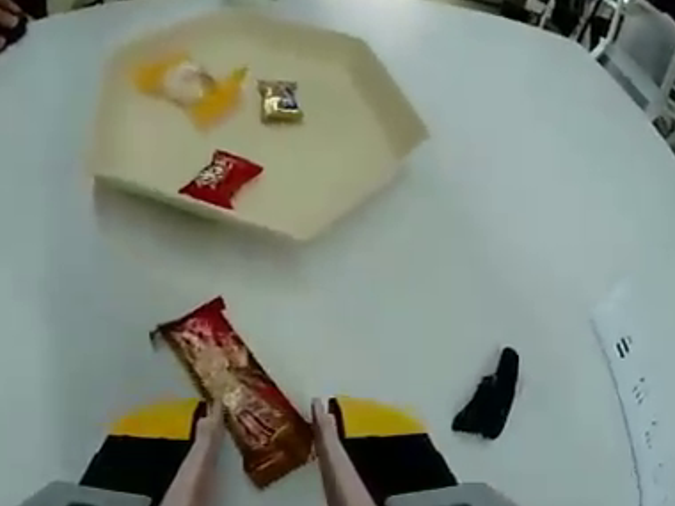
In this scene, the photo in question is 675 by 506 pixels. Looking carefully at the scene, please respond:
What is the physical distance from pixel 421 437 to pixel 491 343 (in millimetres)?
128

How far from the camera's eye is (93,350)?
0.140m

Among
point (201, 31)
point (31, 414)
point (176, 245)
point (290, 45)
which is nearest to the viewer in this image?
point (31, 414)

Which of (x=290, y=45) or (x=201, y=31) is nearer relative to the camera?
(x=201, y=31)

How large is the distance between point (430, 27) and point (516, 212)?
0.282 meters

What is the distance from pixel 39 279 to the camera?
0.145m

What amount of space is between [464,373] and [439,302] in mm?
42

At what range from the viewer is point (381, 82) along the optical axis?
0.245 meters

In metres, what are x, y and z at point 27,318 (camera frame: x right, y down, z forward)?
(-0.147, 0.036, 0.134)

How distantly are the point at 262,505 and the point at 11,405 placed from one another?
122mm

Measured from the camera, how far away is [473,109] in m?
0.313

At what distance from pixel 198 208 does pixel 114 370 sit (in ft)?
0.278

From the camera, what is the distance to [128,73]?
21.0 centimetres

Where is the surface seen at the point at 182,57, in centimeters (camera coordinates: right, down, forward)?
(-11.0, -14.4, 23.1)

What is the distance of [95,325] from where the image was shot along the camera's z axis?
145 millimetres

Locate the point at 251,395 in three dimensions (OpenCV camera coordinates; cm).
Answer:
(-3.3, 5.8, 14.1)

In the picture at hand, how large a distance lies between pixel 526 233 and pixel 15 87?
1.371 ft

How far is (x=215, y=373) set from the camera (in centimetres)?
14.2

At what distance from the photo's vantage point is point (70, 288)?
149mm

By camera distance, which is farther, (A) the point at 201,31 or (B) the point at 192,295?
(A) the point at 201,31

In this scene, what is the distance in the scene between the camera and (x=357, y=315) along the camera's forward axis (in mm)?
185

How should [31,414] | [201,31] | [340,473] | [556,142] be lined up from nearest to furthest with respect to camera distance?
[340,473] → [31,414] → [201,31] → [556,142]

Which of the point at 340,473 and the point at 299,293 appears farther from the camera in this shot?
the point at 299,293
